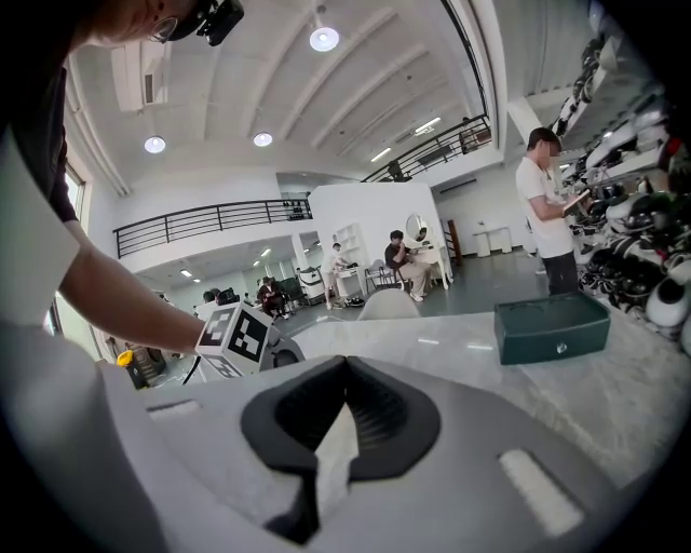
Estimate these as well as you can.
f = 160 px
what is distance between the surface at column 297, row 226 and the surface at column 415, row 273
roughly 4.42m
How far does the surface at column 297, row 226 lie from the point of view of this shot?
roughly 5.50m
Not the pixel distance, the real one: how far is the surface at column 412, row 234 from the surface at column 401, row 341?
roughly 3.49m
